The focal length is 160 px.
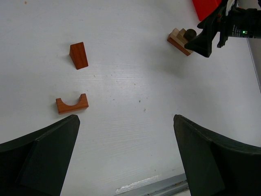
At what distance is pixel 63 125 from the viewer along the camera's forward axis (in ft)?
0.388

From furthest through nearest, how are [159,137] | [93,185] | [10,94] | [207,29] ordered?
[159,137]
[207,29]
[93,185]
[10,94]

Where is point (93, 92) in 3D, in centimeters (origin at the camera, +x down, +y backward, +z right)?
(-1.8, -37.1, -9.0)

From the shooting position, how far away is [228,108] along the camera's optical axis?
549 mm

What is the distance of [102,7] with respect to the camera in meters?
0.425

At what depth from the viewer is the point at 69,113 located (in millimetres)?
342

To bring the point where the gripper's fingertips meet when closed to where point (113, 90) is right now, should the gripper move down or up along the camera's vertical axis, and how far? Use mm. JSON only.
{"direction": "up", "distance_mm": 40}

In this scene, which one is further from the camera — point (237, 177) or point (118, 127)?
point (118, 127)

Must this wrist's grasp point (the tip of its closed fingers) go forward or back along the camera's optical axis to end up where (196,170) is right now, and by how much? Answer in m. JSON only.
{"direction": "back", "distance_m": 0.050}

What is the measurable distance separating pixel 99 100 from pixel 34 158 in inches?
11.53

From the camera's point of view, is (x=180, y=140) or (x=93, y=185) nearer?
(x=180, y=140)

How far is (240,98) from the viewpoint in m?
0.588

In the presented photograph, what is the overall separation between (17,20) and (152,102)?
0.360m

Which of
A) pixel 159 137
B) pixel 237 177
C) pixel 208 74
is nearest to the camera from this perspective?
pixel 237 177

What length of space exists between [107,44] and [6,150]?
37.8cm

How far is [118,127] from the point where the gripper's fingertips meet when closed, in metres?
0.237

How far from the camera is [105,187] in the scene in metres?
0.343

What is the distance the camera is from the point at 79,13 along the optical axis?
39.4 cm

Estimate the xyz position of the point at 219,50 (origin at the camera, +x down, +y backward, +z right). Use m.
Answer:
(-0.187, -0.594, 0.331)

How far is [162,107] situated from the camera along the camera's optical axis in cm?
44.1

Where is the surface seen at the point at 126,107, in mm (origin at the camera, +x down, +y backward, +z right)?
(18, -398, -13)

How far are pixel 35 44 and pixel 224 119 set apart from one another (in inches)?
22.94

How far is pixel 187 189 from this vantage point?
0.423m

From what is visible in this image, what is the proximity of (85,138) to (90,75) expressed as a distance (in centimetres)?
14.3

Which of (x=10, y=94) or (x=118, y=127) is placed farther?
(x=118, y=127)

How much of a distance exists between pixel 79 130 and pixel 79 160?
62mm

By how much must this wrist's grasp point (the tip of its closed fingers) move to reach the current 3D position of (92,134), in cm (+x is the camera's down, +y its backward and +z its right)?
(5.9, -20.4, -8.0)
